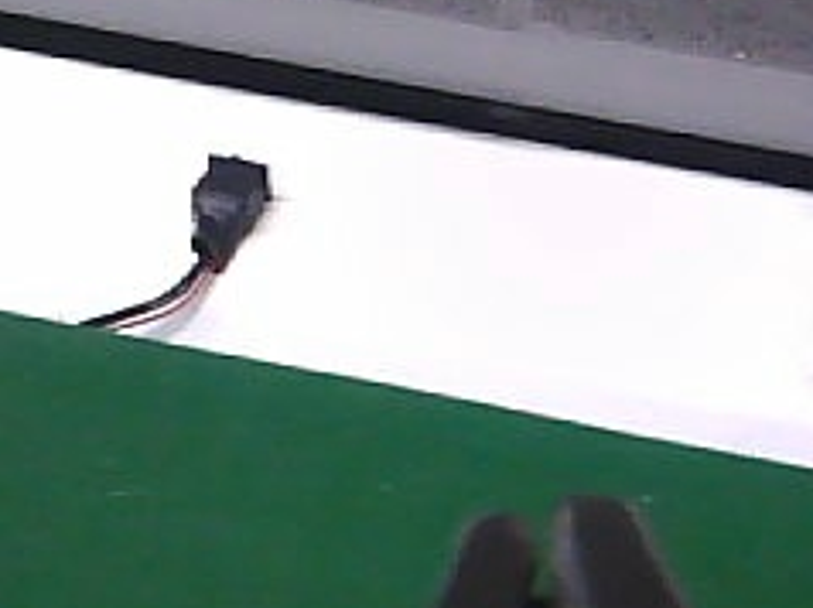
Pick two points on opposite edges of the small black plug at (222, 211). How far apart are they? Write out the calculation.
Actual size ≈ 3.6 cm
Endpoints: (199, 258), (248, 161)
Size in the image = √((248 − 199)² + (258 − 161)²) = 109 px
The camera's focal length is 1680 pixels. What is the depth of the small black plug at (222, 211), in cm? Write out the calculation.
Depth = focal length × actual size / size in the image = 1680 × 3.6 / 109 = 55.5 cm
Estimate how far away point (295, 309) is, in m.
0.515
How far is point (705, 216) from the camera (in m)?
0.554
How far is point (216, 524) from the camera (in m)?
0.370
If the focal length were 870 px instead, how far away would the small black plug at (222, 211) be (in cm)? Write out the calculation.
Depth = focal length × actual size / size in the image = 870 × 3.6 / 109 = 28.7 cm
